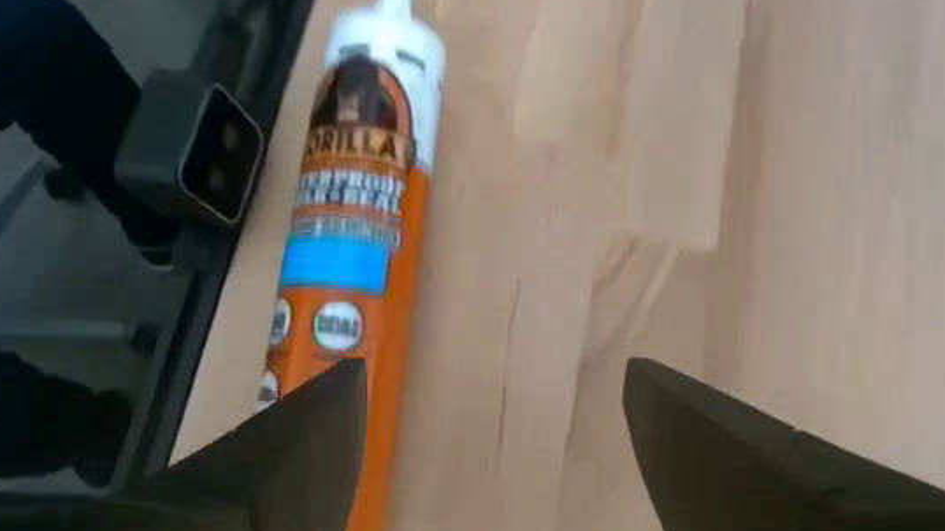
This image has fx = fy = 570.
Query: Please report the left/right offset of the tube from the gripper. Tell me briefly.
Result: 0.047 metres to the left.
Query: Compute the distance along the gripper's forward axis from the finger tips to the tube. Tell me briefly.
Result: Around 0.077 metres to go.
